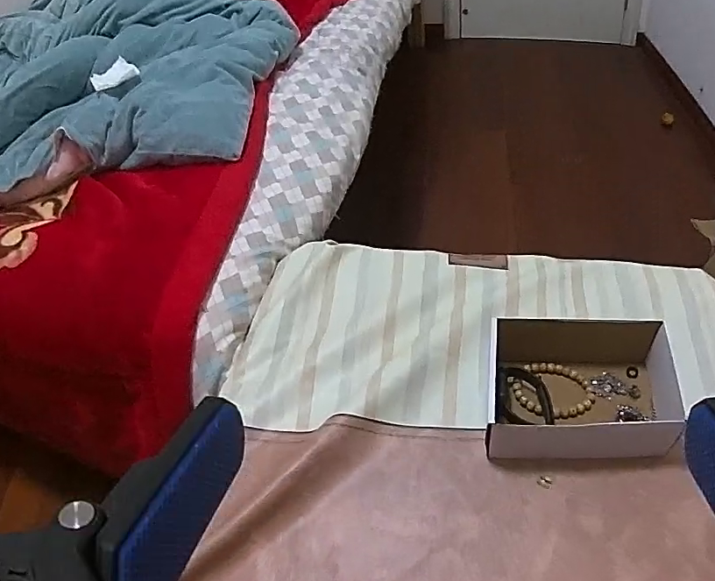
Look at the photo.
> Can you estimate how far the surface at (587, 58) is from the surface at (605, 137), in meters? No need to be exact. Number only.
0.70
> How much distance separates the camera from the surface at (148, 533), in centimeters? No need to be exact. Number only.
8
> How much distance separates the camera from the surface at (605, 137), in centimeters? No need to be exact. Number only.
162
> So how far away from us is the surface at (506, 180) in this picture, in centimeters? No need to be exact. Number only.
151
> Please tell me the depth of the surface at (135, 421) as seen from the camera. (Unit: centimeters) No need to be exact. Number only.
65
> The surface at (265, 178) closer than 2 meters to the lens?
Yes
